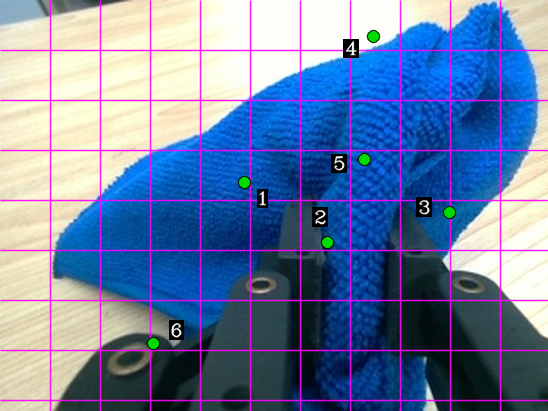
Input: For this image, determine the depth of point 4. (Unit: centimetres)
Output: 29.9
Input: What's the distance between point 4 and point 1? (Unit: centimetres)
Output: 24.1
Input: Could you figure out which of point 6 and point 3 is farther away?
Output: point 3
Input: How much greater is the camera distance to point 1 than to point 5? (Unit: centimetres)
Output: 3.4
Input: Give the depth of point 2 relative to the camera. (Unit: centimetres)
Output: 8.6
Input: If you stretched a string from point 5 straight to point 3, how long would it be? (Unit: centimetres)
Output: 4.3
